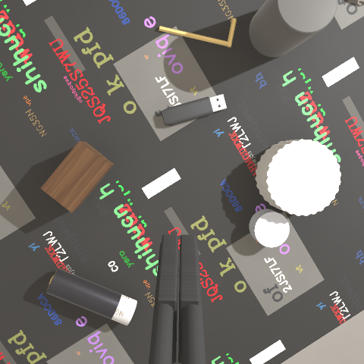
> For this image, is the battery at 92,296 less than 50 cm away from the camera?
Yes.
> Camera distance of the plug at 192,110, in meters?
0.316 m.
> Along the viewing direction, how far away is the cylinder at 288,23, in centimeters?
25.7 cm.
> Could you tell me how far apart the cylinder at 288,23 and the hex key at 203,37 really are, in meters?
0.081 m.
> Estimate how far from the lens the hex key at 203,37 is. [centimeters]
31.6 cm.
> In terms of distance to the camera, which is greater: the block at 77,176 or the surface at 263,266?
The surface at 263,266.
